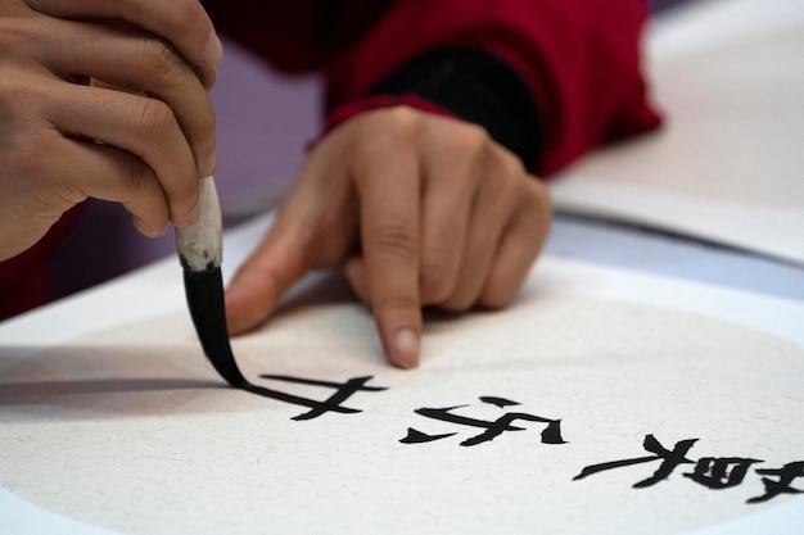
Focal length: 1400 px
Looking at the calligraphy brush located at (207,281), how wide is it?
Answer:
~13 millimeters
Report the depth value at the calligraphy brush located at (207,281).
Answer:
~459 millimeters
